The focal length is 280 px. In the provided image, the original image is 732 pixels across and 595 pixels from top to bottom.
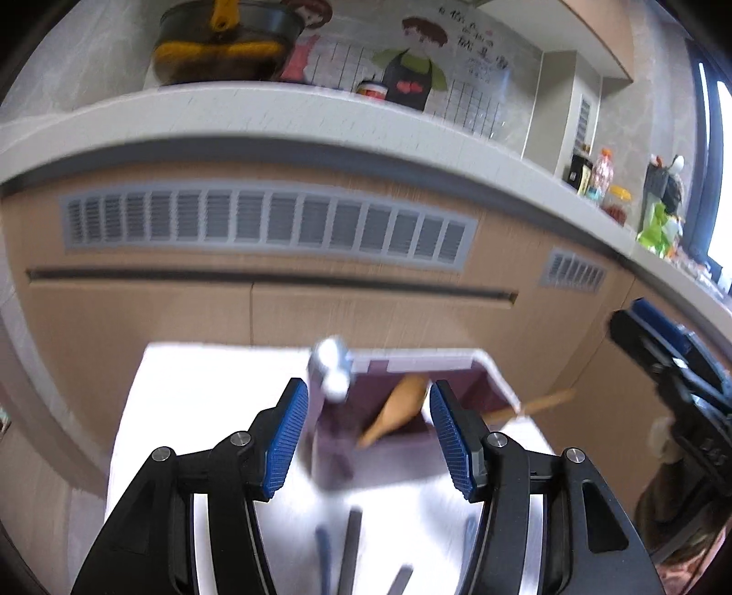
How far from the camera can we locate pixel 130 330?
0.296 m

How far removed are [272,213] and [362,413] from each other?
228 millimetres

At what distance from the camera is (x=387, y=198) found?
0.304 meters

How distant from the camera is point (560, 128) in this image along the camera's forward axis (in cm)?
65.1

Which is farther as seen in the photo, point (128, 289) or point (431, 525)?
point (128, 289)

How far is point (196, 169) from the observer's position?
8.97 inches

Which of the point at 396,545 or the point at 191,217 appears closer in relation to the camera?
the point at 396,545

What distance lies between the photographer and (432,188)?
30.9 cm

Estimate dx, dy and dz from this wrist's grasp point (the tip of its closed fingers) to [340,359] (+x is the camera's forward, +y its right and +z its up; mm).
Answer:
(92, -21, -5)

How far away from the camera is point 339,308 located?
0.371 m

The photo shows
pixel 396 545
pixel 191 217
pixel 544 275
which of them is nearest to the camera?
pixel 396 545

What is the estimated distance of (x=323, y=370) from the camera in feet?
0.704

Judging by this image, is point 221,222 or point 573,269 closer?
point 221,222

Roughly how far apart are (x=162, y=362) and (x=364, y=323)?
286 mm

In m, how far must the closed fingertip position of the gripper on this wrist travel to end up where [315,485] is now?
0.163

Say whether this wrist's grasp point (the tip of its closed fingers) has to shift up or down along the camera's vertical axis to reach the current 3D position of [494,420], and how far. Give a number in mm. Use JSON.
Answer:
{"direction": "down", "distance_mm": 61}

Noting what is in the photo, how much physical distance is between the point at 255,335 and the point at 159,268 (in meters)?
0.160

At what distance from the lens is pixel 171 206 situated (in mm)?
238

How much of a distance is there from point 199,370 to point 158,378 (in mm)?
58

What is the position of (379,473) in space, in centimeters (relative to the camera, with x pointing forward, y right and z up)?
(21.0, 1.1, -13.9)

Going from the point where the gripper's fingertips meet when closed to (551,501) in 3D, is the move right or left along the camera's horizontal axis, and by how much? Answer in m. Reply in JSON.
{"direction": "right", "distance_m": 0.051}

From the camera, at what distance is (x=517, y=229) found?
37.2 centimetres

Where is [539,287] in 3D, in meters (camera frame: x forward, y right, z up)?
(0.454, 0.322, 0.040)

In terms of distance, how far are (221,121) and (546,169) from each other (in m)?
1.004

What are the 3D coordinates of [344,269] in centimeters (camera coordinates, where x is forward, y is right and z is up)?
(34.0, -2.8, 4.8)

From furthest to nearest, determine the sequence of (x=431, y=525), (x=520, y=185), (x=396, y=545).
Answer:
(x=520, y=185) > (x=431, y=525) > (x=396, y=545)

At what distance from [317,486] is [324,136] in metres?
0.329
